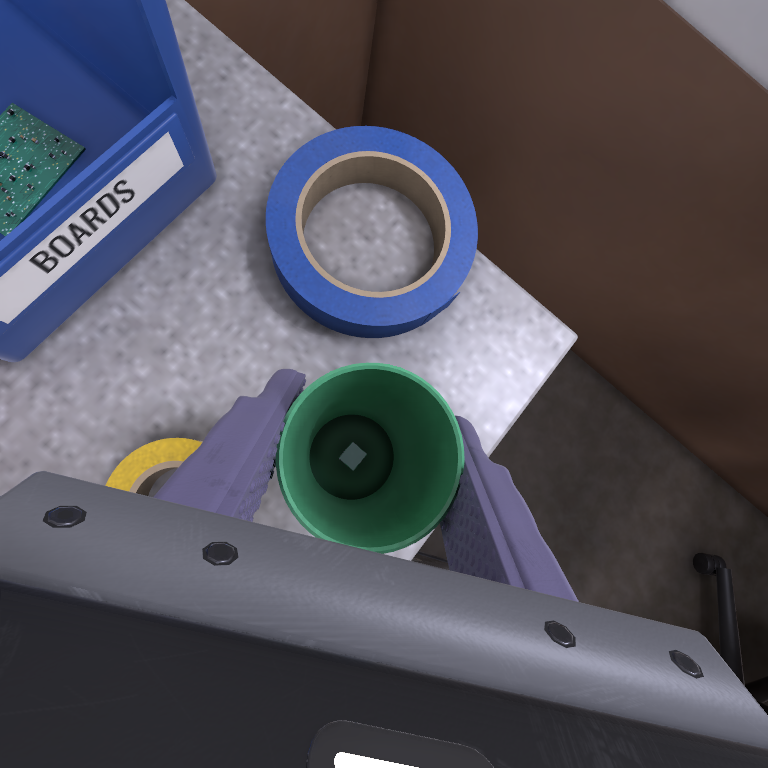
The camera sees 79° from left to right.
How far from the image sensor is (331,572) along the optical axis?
0.220ft

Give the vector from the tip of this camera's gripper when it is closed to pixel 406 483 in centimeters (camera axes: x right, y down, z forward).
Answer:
(1.5, 2.6, 0.5)

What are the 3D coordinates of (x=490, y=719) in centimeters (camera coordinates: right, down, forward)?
(1.2, 3.7, 5.2)

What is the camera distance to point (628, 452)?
1190mm

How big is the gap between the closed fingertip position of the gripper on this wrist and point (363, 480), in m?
0.05

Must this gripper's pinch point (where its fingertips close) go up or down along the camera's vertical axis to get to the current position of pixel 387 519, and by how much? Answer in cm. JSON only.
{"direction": "down", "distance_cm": 3.4}

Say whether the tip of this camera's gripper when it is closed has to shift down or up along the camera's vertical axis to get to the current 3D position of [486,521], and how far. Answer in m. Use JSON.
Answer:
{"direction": "down", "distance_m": 0.019}

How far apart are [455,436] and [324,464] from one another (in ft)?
0.30

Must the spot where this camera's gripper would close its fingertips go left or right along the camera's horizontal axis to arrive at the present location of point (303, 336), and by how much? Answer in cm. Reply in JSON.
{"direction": "left", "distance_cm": 3.8}

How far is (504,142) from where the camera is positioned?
82.6 cm

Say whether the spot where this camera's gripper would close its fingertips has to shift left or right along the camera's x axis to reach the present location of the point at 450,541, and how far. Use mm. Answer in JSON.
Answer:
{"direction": "right", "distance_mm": 25}

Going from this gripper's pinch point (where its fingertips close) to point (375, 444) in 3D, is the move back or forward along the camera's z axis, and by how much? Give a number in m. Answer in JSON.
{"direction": "forward", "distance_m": 0.039}

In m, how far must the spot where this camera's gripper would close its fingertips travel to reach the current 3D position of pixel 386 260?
0.12

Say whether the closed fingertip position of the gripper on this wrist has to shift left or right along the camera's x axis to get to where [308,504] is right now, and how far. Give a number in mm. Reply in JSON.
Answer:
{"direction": "left", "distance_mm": 19}

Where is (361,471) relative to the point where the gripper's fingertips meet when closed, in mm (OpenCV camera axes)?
(-5, 27, 36)

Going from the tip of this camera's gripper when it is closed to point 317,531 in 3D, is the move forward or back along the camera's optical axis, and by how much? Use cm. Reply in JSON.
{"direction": "back", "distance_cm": 5.0}

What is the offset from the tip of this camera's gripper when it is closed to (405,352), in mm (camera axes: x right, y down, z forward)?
(18, -32, 78)

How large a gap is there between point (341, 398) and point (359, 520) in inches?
1.82

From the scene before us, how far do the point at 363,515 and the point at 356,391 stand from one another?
0.161 feet

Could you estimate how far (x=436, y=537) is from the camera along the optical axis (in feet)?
3.57
